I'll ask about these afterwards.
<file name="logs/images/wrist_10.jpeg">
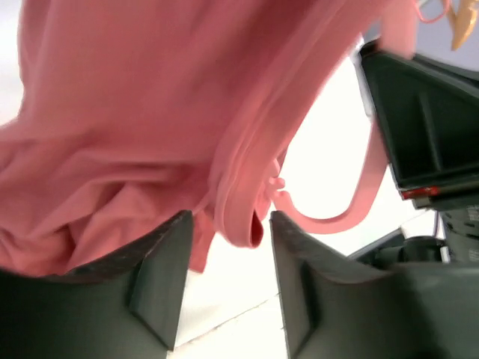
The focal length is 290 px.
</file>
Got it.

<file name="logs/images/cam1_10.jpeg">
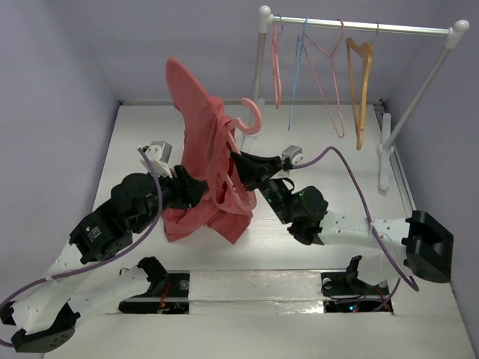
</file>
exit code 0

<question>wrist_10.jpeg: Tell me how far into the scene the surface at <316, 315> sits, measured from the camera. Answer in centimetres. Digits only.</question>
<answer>6.6</answer>
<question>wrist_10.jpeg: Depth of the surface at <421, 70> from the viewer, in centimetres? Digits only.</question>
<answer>14.4</answer>
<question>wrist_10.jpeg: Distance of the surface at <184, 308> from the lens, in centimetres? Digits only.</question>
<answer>41.8</answer>
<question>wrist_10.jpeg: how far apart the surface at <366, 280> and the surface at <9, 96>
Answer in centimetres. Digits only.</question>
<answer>49.5</answer>
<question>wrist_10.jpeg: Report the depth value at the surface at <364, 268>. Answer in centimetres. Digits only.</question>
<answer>7.4</answer>
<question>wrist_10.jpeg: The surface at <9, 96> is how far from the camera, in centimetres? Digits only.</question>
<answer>38.8</answer>
